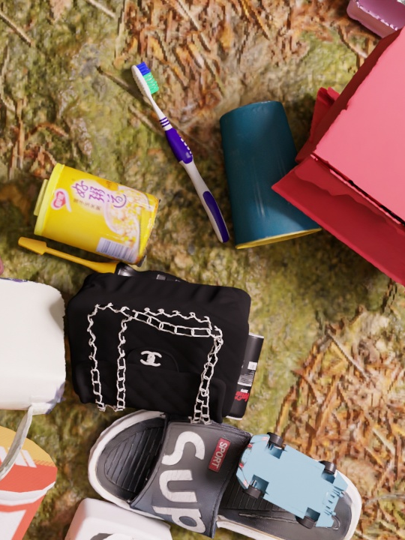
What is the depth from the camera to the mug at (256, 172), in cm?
62.7
